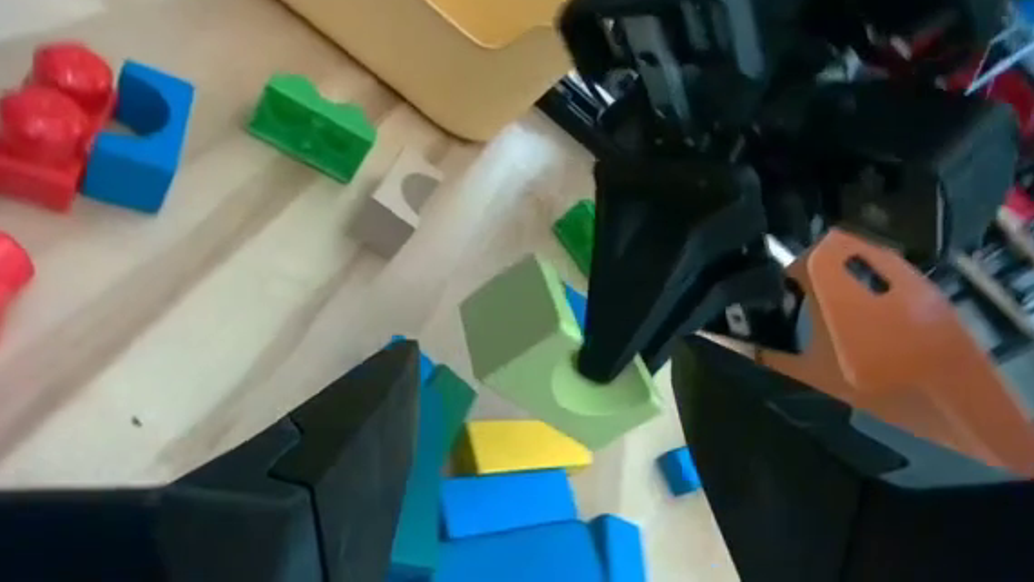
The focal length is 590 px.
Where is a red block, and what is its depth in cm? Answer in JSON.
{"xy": [29, 158], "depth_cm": 21.2}
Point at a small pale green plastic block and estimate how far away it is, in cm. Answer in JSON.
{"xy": [521, 327], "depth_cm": 15.6}
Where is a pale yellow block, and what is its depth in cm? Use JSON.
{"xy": [505, 446], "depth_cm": 27.3}
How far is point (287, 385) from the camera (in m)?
0.242
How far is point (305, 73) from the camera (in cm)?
38.3
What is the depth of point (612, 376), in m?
0.183
